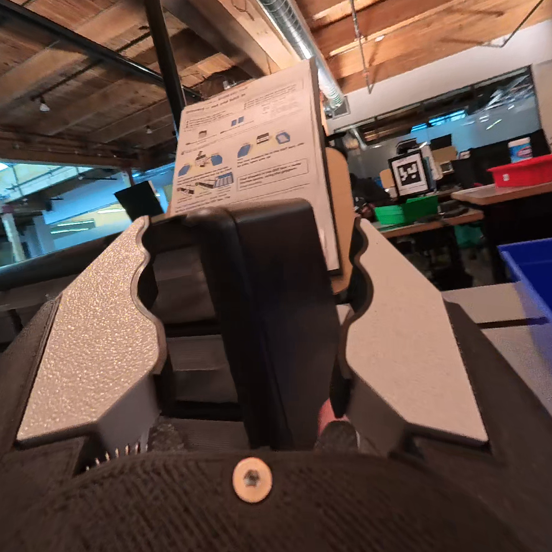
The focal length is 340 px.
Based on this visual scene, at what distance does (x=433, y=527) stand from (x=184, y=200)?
0.61 metres

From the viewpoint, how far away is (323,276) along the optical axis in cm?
27.9

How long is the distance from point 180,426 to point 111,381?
0.473ft

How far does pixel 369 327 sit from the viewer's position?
0.273ft

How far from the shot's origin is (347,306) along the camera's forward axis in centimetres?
64.5

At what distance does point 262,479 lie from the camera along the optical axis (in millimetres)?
55

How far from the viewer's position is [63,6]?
9.951 ft

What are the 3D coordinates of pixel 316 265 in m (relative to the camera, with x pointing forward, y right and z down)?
(0.264, 0.030, -0.010)

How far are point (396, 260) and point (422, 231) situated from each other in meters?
1.61

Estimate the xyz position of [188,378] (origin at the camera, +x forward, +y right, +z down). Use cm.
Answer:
(19.1, -5.0, 5.6)

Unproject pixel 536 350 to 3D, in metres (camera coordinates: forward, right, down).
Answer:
(0.383, 0.270, 0.074)

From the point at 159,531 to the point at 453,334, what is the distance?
0.07m

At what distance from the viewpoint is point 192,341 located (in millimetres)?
178

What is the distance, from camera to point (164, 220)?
0.15 metres

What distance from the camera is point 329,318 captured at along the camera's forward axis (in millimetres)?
276

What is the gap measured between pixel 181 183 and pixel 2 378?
0.60 meters

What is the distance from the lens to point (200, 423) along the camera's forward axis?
190mm
